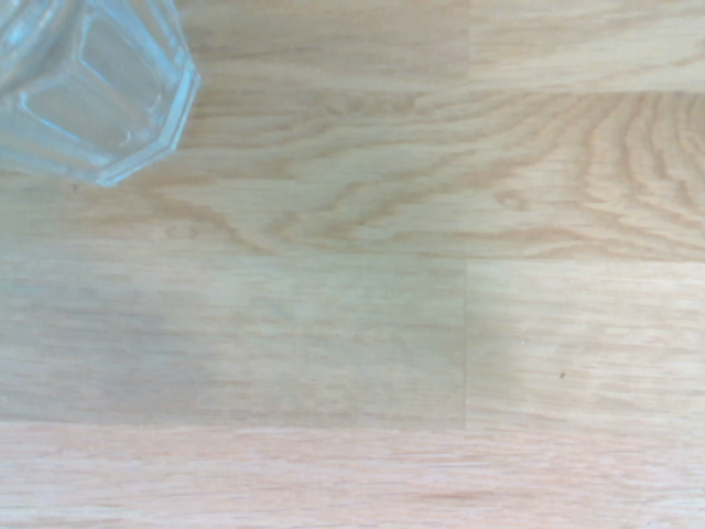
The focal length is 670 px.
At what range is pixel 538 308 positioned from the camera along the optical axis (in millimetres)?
203

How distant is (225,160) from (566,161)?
10.4cm

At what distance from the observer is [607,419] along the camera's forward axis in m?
0.20

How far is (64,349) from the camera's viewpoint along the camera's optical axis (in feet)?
0.70

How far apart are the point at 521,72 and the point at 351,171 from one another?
0.195 feet

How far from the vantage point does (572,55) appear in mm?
204

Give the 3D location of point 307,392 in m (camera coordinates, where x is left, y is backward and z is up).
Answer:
(0.014, -0.207, -0.042)

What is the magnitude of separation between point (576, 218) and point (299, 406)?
0.10 metres

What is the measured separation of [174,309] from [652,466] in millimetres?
154

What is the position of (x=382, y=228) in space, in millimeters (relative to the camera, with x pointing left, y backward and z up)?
(-9, -205, 9)

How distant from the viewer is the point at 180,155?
211mm

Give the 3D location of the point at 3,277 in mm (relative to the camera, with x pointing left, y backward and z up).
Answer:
(110, -213, -6)

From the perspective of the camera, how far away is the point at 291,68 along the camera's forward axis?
0.678ft

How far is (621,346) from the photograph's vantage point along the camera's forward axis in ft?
0.68

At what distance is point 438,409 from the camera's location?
206 mm

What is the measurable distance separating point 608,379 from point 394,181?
0.09 metres

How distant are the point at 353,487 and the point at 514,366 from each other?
6.3cm

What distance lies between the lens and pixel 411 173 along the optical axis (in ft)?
0.67
